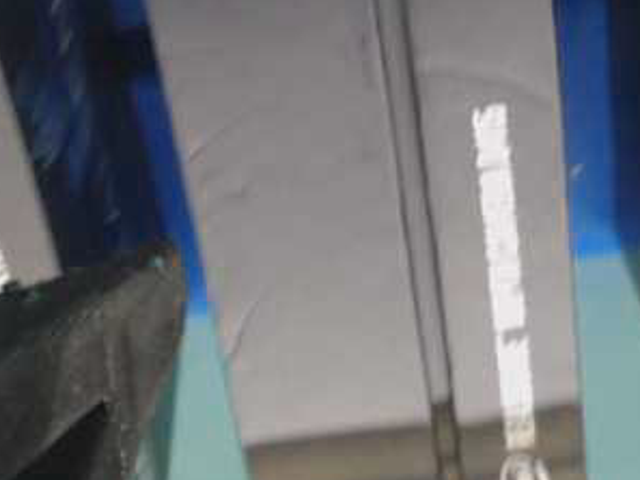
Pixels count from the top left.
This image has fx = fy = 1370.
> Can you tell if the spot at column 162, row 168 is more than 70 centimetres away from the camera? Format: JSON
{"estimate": false}
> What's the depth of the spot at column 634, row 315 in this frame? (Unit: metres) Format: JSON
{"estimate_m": 0.322}
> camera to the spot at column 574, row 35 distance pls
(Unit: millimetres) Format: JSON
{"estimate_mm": 292}
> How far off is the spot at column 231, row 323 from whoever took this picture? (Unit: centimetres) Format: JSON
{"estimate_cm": 21.4}
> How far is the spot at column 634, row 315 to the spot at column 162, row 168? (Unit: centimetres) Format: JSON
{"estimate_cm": 11.6}
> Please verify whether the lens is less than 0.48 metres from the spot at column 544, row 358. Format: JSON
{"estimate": true}
